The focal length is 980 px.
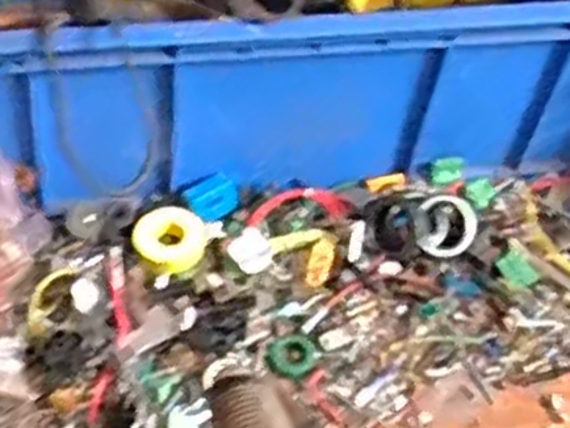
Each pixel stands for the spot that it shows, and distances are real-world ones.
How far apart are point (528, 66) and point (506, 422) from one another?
24.7cm

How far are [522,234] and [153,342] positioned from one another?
290mm

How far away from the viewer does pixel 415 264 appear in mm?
728

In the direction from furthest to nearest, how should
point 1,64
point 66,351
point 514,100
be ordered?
point 514,100 > point 66,351 > point 1,64

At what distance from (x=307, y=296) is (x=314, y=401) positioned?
77 mm

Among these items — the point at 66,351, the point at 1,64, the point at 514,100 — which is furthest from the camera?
the point at 514,100

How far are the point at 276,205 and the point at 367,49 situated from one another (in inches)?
5.54

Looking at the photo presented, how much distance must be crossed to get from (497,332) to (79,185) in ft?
1.04

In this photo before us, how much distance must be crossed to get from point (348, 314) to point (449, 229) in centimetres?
10.0

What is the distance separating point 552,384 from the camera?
699mm

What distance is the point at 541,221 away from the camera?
2.496 feet

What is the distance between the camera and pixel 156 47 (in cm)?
59.8

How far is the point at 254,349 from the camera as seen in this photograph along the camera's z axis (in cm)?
68.1

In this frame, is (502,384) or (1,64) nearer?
(1,64)

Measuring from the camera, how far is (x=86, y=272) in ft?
2.21

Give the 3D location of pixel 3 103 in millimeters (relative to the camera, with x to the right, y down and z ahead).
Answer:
(-177, -70, 607)

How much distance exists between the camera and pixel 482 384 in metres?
0.70

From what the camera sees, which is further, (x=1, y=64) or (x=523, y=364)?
(x=523, y=364)

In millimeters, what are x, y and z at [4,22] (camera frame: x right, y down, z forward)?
(-210, -143, 724)

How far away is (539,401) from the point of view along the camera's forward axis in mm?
690

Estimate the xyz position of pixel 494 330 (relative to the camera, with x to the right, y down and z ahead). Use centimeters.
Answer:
(15.0, 8.3, 71.5)

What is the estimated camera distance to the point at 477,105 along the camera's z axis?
2.372ft
